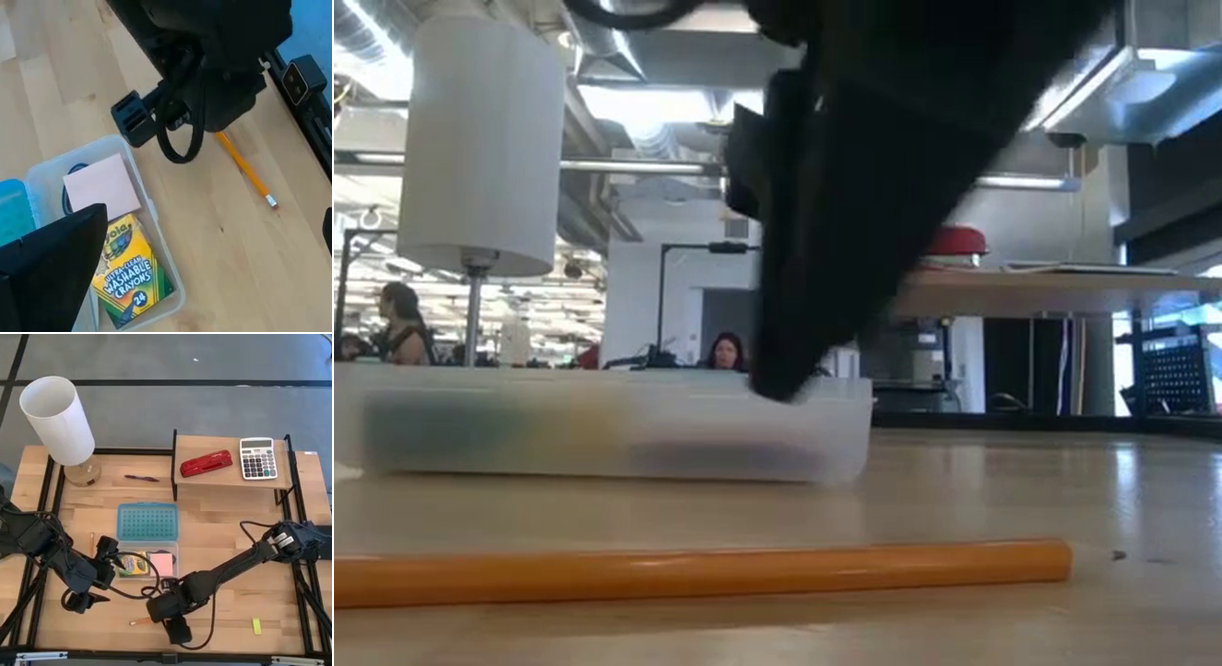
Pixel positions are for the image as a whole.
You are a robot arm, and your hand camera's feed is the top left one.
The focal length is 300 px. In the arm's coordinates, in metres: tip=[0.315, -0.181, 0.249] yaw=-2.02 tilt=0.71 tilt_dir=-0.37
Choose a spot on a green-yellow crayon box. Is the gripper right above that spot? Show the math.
Green-yellow crayon box: at (125, 271)
Going straight down, the gripper lands at: (213, 261)
Error right in the image ≈ -0.093 m
Error up in the image ≈ -0.012 m
Image right, in the arm's axes = (cos(yaw), sin(yaw)) = (cos(-2.02), sin(-2.02)) = (-0.434, -0.901)
Image up, in the arm's axes = (-sin(yaw), cos(yaw)) = (0.901, -0.434)
Move = error right × image right + error up × image up = -0.093 × (-0.434, -0.901) + (-0.012) × (0.901, -0.434) = (0.030, 0.089) m
New position = tip + move = (0.315, -0.181) + (0.030, 0.089) = (0.345, -0.092) m
Length of the move = √(0.030² + 0.089²) = 0.094 m
Lined up (within 0.02 m)? 0.094 ≥ 0.02, so no
